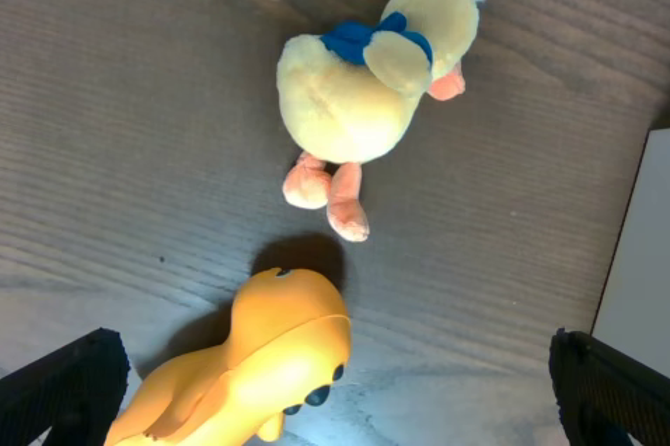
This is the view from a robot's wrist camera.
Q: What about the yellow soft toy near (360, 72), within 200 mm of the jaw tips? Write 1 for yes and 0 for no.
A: 1
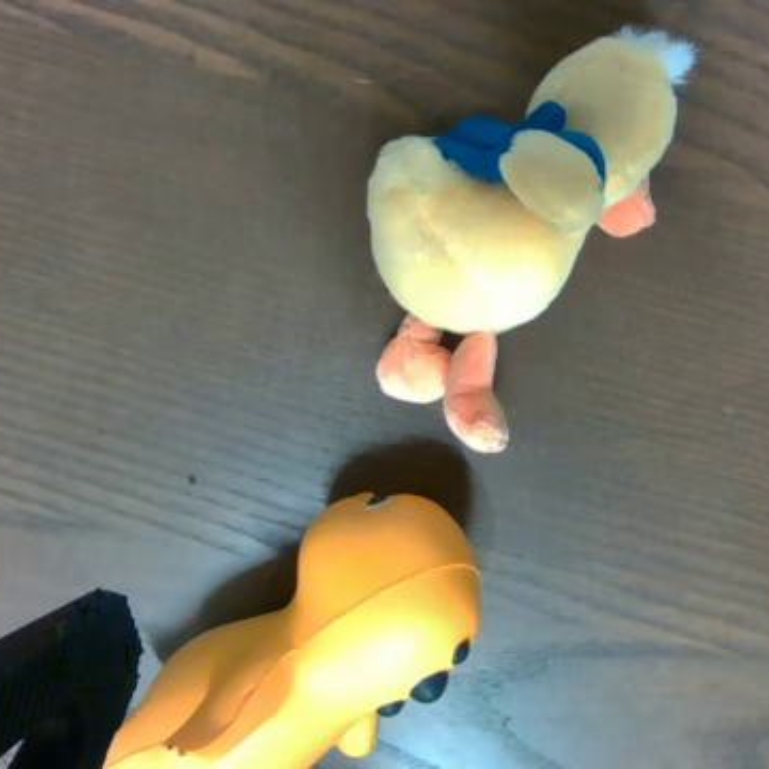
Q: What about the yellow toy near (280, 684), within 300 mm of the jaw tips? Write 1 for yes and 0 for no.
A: 1
